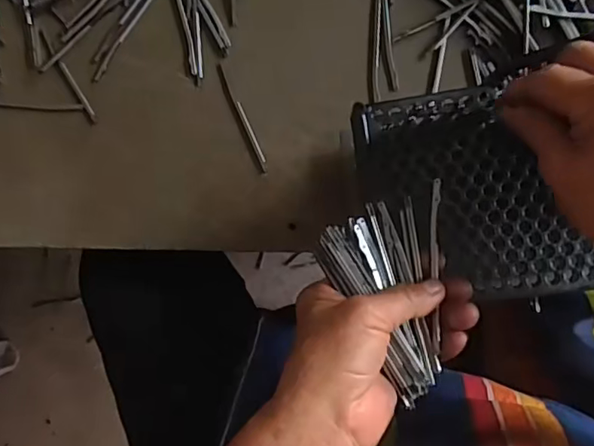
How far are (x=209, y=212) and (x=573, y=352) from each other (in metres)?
0.305

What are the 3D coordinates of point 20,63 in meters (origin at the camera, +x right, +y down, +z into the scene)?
(-0.257, -0.148, 0.507)

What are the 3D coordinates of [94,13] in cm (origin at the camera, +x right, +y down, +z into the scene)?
(-18.7, -19.4, 50.4)

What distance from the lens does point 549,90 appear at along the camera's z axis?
278 millimetres

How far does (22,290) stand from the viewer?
1008 mm

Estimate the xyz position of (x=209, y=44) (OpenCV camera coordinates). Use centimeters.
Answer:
(-7.8, -15.9, 48.6)

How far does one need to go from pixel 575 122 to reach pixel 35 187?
16.78 inches

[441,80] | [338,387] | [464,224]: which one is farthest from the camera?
[441,80]

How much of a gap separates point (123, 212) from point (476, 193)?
291mm

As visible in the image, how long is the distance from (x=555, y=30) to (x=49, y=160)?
444 millimetres

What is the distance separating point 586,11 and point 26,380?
1033 mm

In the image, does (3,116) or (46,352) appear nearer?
(3,116)

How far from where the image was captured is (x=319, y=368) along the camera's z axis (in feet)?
0.916

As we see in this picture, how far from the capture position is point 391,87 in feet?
1.523

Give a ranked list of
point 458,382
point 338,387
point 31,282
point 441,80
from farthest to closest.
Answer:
point 31,282
point 441,80
point 458,382
point 338,387

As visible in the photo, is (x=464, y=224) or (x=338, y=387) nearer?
(x=338, y=387)

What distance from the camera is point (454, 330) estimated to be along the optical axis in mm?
317

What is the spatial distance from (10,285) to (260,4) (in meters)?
0.797

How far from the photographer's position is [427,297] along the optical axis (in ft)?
1.022

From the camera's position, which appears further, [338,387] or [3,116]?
[3,116]

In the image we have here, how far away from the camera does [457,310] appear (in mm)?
315

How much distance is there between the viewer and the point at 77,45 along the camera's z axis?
0.501 meters

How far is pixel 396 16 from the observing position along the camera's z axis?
1.548 ft
